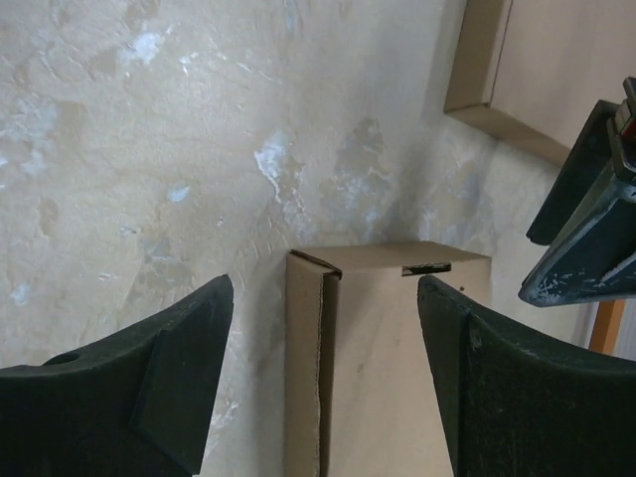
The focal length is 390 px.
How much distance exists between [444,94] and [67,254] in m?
0.217

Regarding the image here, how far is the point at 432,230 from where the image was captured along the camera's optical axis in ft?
0.810

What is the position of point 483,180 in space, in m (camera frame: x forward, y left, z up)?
(0.262, -0.107, 0.043)

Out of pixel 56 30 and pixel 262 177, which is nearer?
pixel 56 30

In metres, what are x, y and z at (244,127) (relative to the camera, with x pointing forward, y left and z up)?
(0.182, 0.037, 0.054)

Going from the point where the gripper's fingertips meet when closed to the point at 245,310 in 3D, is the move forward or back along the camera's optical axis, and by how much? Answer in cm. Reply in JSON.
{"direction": "forward", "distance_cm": 4.5}

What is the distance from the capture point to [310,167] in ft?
0.660

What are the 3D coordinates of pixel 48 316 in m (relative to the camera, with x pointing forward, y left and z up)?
(0.155, 0.111, -0.029)

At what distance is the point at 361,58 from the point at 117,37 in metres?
0.116

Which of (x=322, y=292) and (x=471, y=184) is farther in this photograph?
(x=471, y=184)

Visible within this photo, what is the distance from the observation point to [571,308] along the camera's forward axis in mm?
336

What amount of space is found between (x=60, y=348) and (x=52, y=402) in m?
0.129

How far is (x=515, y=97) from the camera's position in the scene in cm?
22.1

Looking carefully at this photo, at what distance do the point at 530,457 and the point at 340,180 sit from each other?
0.160 m

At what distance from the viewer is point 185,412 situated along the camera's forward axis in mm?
100

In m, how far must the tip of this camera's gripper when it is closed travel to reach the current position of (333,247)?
0.061

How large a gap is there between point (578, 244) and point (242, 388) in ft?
0.555

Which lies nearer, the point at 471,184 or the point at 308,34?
the point at 308,34

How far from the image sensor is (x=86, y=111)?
0.499 feet

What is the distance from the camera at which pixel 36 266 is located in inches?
5.94

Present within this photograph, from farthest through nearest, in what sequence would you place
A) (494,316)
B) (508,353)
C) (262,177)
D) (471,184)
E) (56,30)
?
(471,184), (262,177), (56,30), (494,316), (508,353)

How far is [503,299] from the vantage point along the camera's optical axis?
11.39 inches

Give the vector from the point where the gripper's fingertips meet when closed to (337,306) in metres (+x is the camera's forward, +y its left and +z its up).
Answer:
(0.008, -0.006, -0.010)

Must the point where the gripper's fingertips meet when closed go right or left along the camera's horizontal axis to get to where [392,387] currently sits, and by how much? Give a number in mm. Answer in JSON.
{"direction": "right", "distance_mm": 32}

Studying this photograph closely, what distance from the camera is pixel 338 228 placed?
213mm

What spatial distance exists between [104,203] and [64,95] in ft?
0.140

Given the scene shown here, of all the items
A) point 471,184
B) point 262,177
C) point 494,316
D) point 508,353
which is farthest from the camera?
point 471,184
